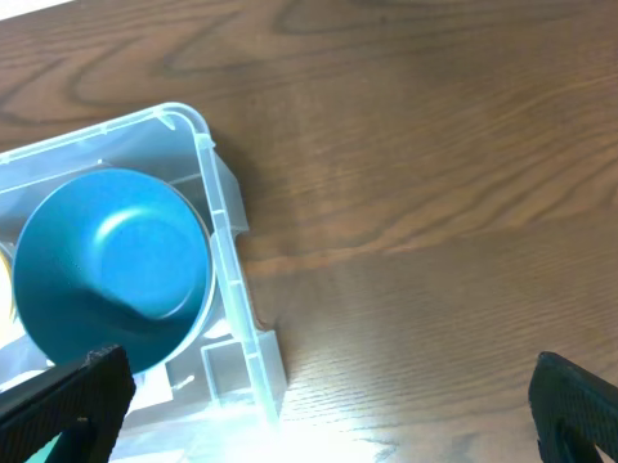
Question: Depth to pixel (28, 187), please. Measure in metres. Tell me briefly.
Answer: Close to 0.364 m.

Question: Depth to pixel (0, 223), please. Measure in metres. Tell me briefly.
Answer: Close to 0.415 m.

Question: Depth to pixel (346, 256), please. Measure in metres. Tell me briefly.
Answer: Close to 0.412 m.

Question: Depth to pixel (500, 359), please. Measure in metres. Tell me briefly.
Answer: Close to 0.385 m.

Question: Depth to pixel (84, 19), please. Measure in metres. Tell me briefly.
Answer: Close to 0.470 m.

Question: Depth to pixel (357, 121), please. Measure in metres. Tell me briefly.
Answer: Close to 0.421 m.

